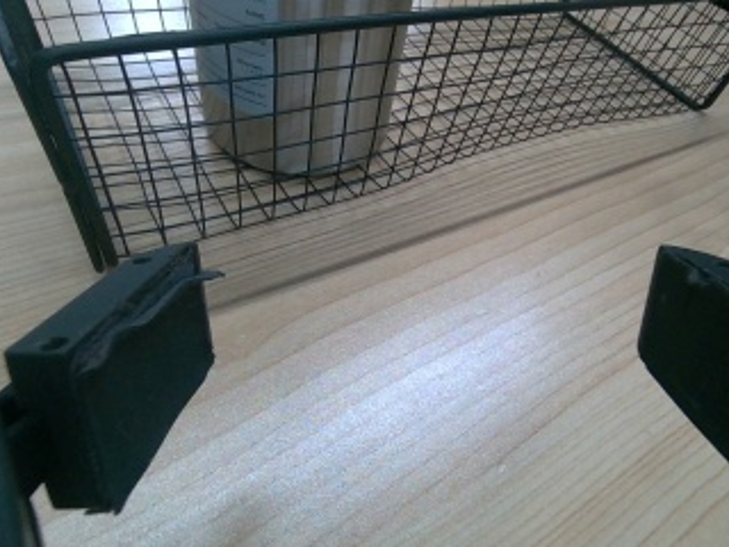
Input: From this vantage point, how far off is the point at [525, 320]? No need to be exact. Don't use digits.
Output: Seven inches
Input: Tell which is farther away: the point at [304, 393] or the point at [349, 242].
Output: The point at [349, 242]
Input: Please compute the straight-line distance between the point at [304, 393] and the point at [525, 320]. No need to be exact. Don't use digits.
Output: Three inches
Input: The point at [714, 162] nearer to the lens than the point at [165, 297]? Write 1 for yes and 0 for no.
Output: 0
